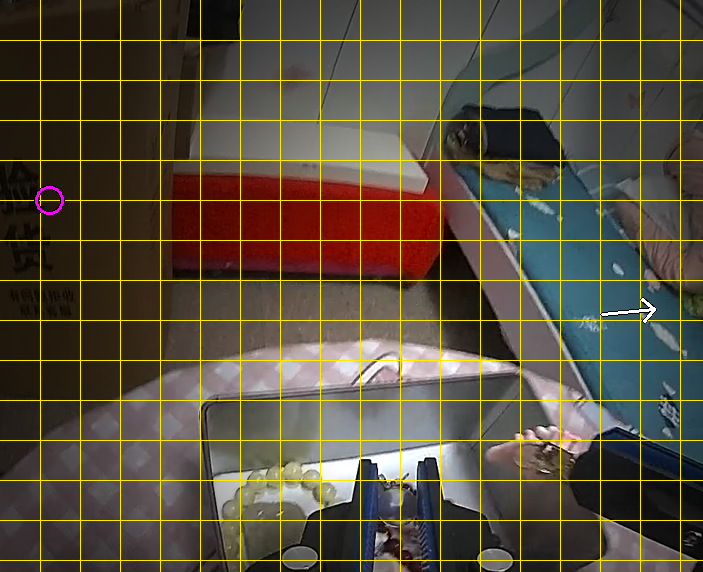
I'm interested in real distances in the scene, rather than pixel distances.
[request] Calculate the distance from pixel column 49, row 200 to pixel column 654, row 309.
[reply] 138.1 cm.
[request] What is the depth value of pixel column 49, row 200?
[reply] 60.4 cm.
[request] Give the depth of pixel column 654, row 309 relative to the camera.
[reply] 102.4 cm.
